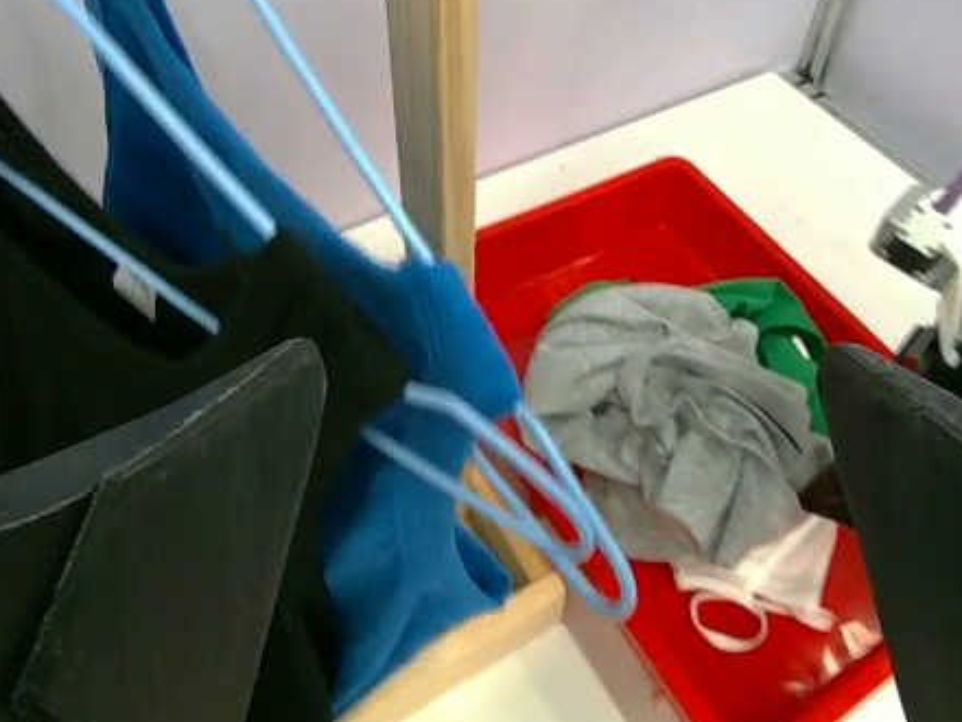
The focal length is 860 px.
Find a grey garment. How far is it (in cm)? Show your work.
Position in the image: (652, 390)
Endpoints: (598, 289), (760, 541)
Size in pixels = √((760 - 598)² + (541 - 289)²) = 300 px
Physical size ≈ 19.8 cm
Distance from the camera = focal length · physical size / size in pixels = 860 · 19.8 / 300 = 56.8 cm
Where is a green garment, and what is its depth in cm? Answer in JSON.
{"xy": [757, 300], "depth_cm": 65.0}
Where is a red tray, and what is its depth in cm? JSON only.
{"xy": [657, 224], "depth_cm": 82.2}
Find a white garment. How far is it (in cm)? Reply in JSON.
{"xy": [777, 580], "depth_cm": 57.6}
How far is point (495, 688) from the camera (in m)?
0.538
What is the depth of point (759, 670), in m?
0.552
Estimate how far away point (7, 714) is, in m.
0.068
